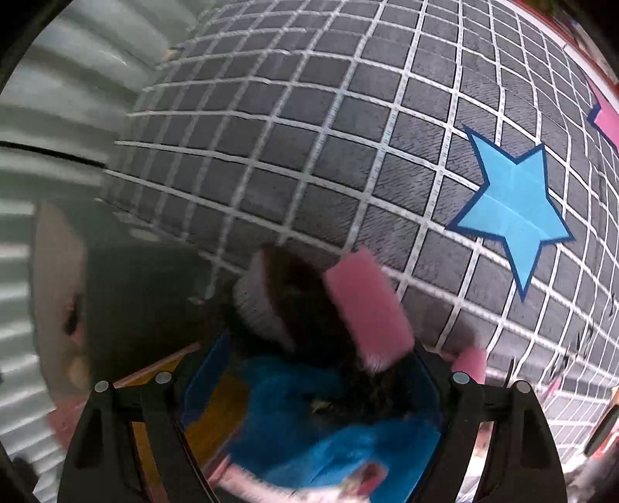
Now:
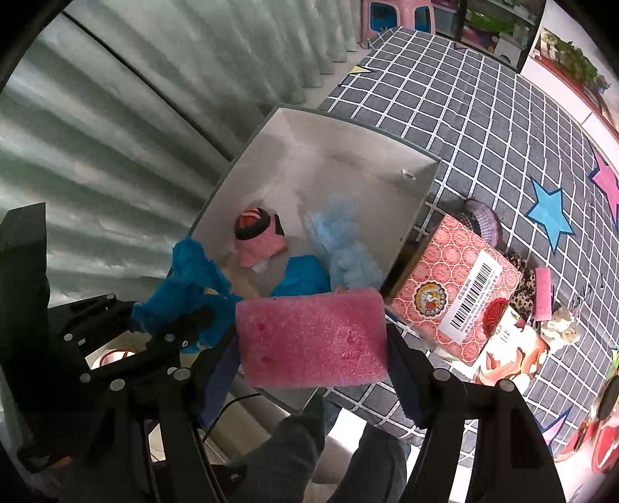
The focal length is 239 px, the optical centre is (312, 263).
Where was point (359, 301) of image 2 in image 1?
moved
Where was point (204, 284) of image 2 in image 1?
moved
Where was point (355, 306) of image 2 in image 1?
moved
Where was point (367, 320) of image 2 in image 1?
moved
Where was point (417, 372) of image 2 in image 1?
on the gripper
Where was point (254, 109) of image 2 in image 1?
hidden
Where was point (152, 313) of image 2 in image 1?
moved
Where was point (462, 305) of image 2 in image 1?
out of view
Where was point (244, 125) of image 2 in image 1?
hidden
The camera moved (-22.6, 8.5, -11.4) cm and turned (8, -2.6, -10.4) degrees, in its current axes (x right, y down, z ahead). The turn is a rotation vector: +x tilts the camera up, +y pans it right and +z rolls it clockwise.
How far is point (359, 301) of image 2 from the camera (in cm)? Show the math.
In image 1: it moved, so can't triangulate
Estimated depth ≈ 10.5 cm
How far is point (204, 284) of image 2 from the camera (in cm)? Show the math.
In image 1: it moved, so can't triangulate
Estimated depth ≈ 15.0 cm
